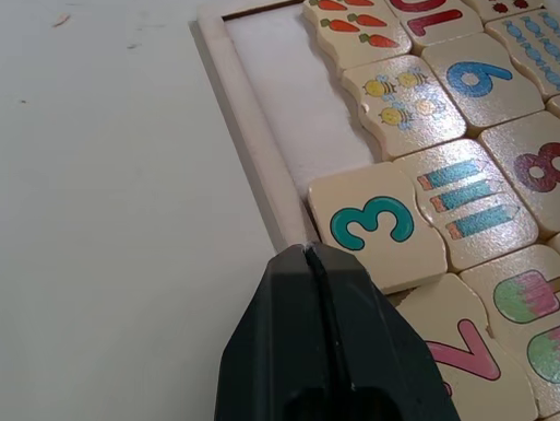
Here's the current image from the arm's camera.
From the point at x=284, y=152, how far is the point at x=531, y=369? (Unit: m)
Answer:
Just about 0.083 m.
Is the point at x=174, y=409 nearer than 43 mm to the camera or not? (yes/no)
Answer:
no
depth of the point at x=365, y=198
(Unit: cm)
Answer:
Close to 11.9 cm.
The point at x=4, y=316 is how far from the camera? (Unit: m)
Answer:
Roughly 0.104 m.
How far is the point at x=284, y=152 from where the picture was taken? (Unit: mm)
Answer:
Somewhere near 129 mm.
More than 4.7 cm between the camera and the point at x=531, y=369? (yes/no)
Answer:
yes
